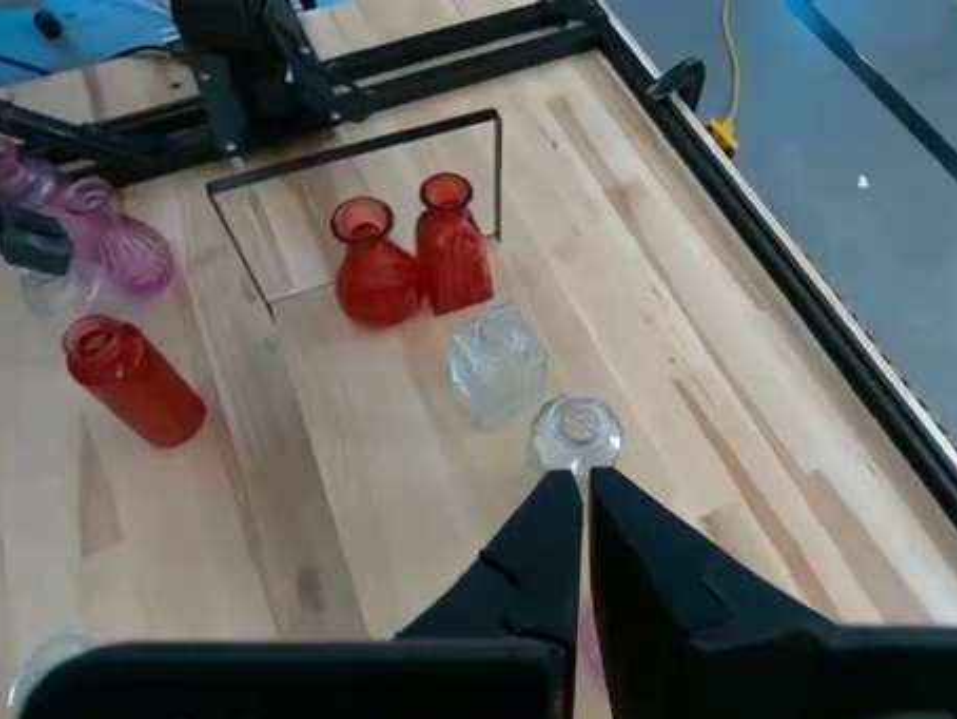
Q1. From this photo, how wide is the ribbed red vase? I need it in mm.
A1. 50 millimetres

